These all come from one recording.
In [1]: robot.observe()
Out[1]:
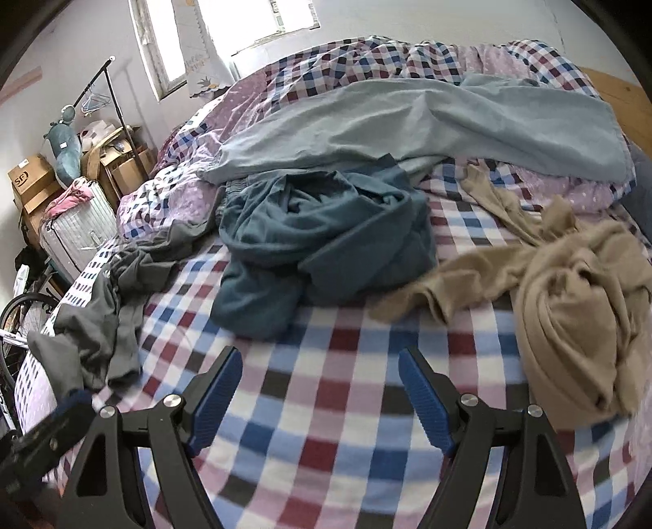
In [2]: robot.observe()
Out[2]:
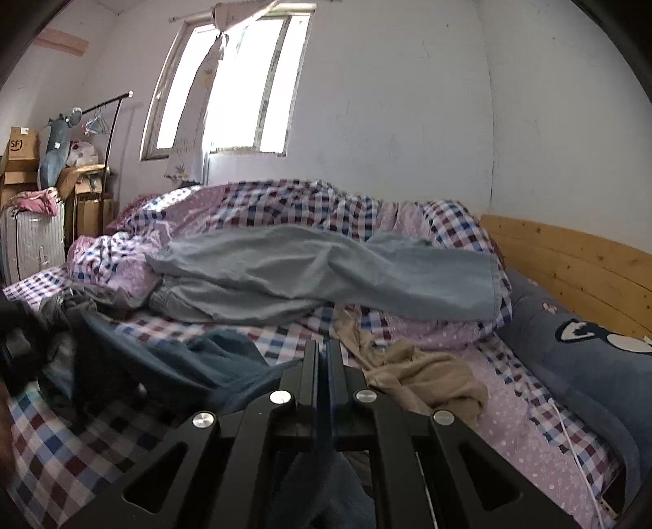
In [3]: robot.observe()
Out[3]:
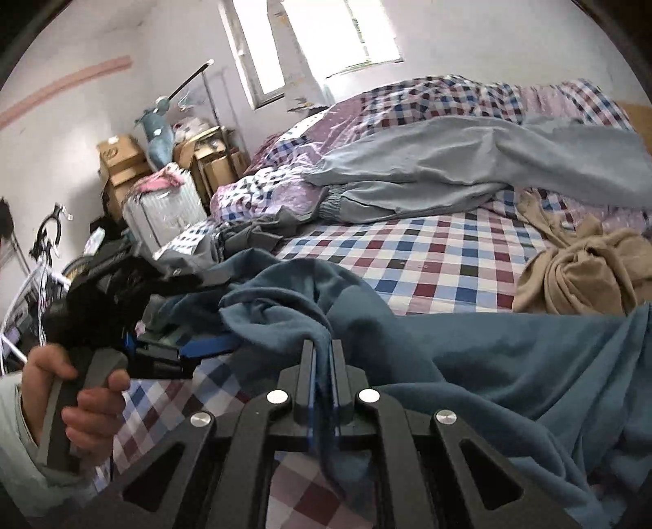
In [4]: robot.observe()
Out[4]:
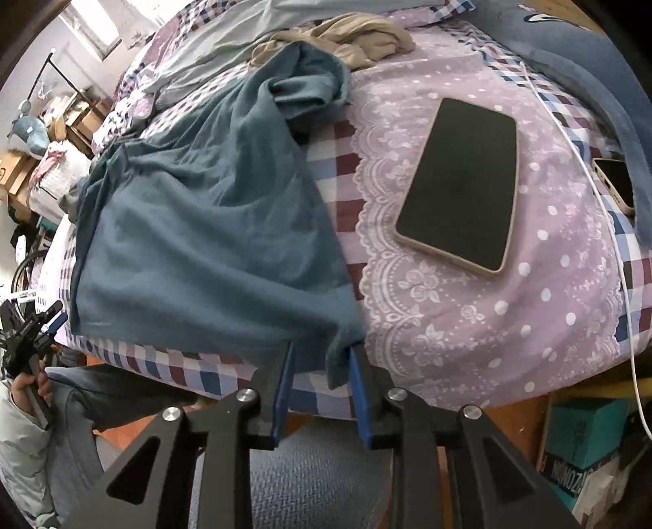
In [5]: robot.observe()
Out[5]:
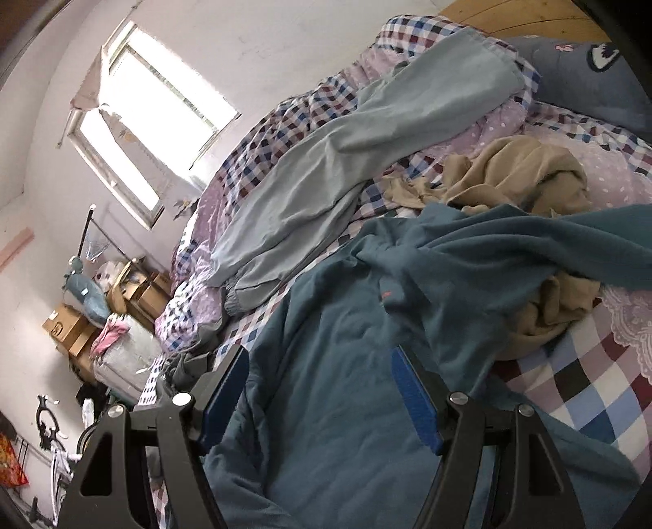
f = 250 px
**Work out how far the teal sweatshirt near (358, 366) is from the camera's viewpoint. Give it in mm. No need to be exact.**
roughly 237 millimeters

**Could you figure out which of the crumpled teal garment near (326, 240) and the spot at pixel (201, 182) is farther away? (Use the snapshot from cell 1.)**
the spot at pixel (201, 182)

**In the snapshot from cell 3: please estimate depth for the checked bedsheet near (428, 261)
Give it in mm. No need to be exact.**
roughly 320 millimeters

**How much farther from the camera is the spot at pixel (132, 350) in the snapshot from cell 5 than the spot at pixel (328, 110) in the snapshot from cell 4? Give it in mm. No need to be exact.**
927 millimeters

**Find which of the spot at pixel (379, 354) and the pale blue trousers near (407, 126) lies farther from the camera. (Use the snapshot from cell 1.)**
the pale blue trousers near (407, 126)

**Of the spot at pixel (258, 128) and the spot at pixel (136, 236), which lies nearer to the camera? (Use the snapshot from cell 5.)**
the spot at pixel (258, 128)

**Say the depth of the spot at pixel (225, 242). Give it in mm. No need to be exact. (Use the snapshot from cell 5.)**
roughly 676 millimeters

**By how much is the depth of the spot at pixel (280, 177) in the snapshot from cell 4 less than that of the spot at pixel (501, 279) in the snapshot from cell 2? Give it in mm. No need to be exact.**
360 millimeters

